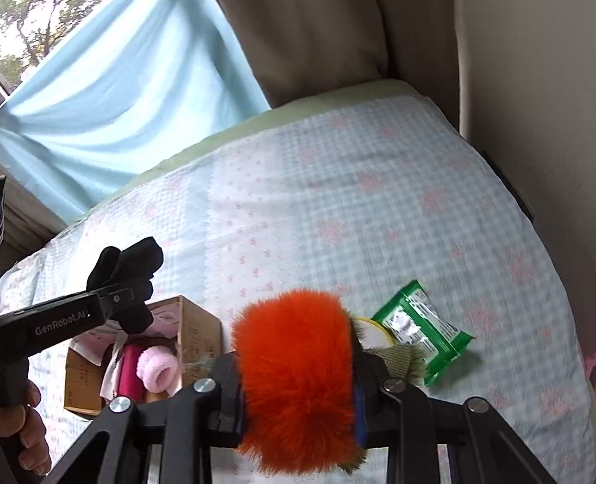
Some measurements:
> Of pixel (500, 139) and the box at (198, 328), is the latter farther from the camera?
No.
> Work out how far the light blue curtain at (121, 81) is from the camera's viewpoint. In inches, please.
I'd say 29.4 in.
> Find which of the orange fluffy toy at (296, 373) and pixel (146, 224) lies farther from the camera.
Pixel (146, 224) is deeper.
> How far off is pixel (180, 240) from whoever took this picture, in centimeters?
That's 56.6 cm.
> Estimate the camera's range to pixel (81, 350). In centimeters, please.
That's 40.7 cm.
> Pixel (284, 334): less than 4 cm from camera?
No.
